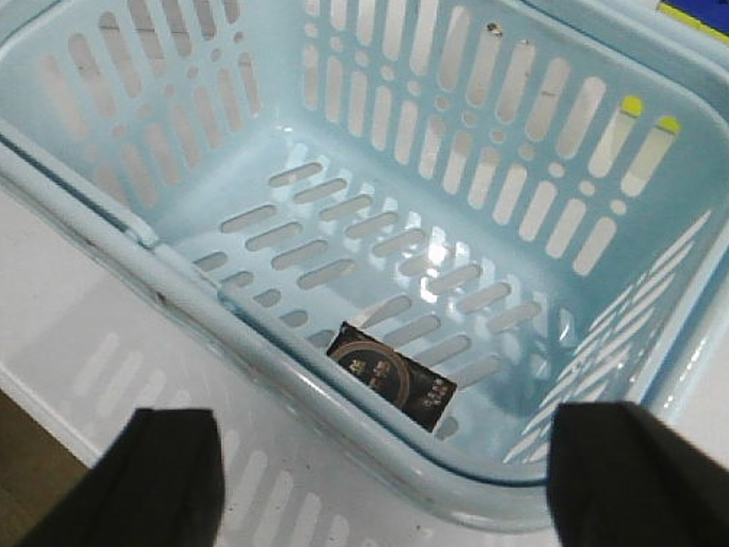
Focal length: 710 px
> Compute the depth of the spot at (587, 60) in camera coordinates.
A. 16.9 cm
B. 32.6 cm
B
> distance camera the spot at (275, 240)
A. 45.4 cm
B. 92.6 cm
A
> How far is the spot at (430, 472) to the spot at (145, 356)?
A. 25.9 cm
B. 42.0 cm
A
> Which one is farther, camera-wise: the spot at (412, 57) or the spot at (582, 61)?
A. the spot at (582, 61)
B. the spot at (412, 57)
B
> Determine the distance from the spot at (275, 240) to the spot at (25, 285).
A. 24.0 cm
B. 15.4 cm
C. 37.2 cm
D. 9.9 cm
B
> Tell me the distance from the camera to the spot at (145, 356).
A. 42.2 cm
B. 20.4 cm
A
> Which is closest to the camera between the spot at (25, 285) and the spot at (430, 472)?
A. the spot at (25, 285)
B. the spot at (430, 472)
B
